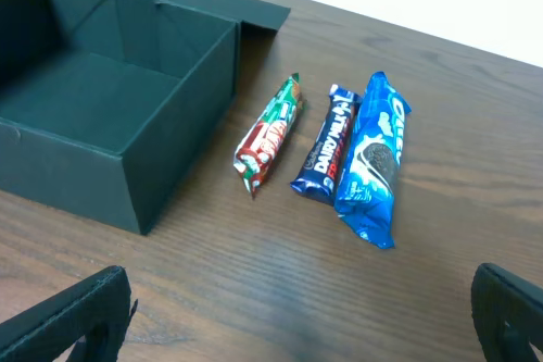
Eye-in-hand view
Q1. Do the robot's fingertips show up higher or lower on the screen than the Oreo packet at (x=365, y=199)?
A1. lower

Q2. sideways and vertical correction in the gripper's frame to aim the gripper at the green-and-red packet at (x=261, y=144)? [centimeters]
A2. 2.9 left; 3.2 down

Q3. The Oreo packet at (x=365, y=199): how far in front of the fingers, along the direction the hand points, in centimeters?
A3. 14.3

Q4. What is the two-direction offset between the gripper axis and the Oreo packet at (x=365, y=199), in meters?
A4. 0.048 right; 0.053 down

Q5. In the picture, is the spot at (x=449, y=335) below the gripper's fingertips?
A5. yes

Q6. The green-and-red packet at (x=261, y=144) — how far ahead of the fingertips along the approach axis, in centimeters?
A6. 19.5

